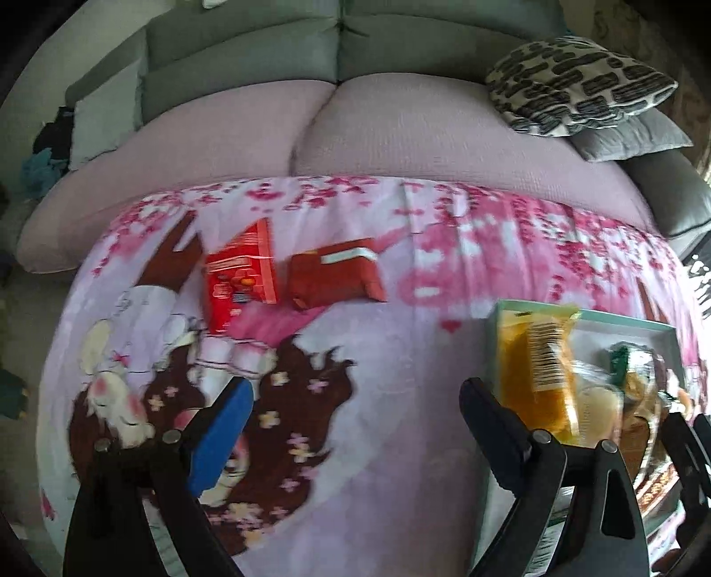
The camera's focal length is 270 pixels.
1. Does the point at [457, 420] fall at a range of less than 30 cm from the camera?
Yes
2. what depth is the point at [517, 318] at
16.6 cm
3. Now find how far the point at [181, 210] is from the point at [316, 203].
17.7 cm
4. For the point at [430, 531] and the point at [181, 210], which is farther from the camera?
The point at [181, 210]
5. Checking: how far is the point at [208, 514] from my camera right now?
13.5 cm
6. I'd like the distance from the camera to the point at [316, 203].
26.7 cm
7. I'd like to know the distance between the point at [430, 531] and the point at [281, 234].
27.5 cm
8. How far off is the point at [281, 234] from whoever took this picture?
24.7 cm
